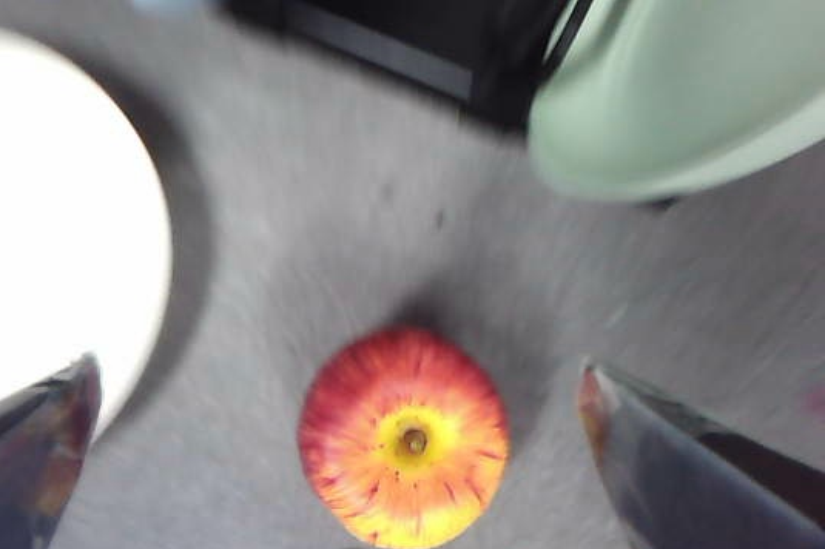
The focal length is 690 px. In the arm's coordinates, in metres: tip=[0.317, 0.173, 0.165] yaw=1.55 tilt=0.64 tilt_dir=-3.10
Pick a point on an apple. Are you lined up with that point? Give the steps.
Apple: pixel (404, 438)
Spot straight below the gripper: (352, 399)
Gap right in the picture ~ 0.016 m
Gap up in the picture ~ -0.012 m
Picture right, in the arm's axes = (cos(yaw), sin(yaw)) = (cos(1.55), sin(1.55)) = (0.021, 1.000)
Picture up, in the arm's axes = (-sin(yaw), cos(yaw)) = (-1.000, 0.021)
Move = gap right * picture right + gap up * picture up = 0.016 * (0.021, 1.000) + (-0.012) * (-1.000, 0.021) = (0.012, 0.016) m
Target = tip + move = (0.317, 0.173) + (0.012, 0.016) = (0.329, 0.189) m
Length of the move = sqrt(0.012**2 + 0.016**2) = 0.02000 m
Lined up (within 0.02 m)? 0.02000 >= 0.02, so no
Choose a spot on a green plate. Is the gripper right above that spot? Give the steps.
Green plate: pixel (679, 60)
Spot straight below the gripper: (352, 399)
Gap right in the picture ~ 0.105 m
Gap up in the picture ~ 0.108 m
Picture right, in the arm's axes = (cos(yaw), sin(yaw)) = (cos(1.55), sin(1.55)) = (0.021, 1.000)
Picture up, in the arm's axes = (-sin(yaw), cos(yaw)) = (-1.000, 0.021)
Move = gap right * picture right + gap up * picture up = 0.105 * (0.021, 1.000) + 0.108 * (-1.000, 0.021) = (-0.106, 0.107) m
Target = tip + move = (0.317, 0.173) + (-0.106, 0.107) = (0.211, 0.280) m
Length of the move = sqrt((-0.106)**2 + 0.107**2) = 0.151 m
Lined up (within 0.02 m)? 0.151 >= 0.02, so no
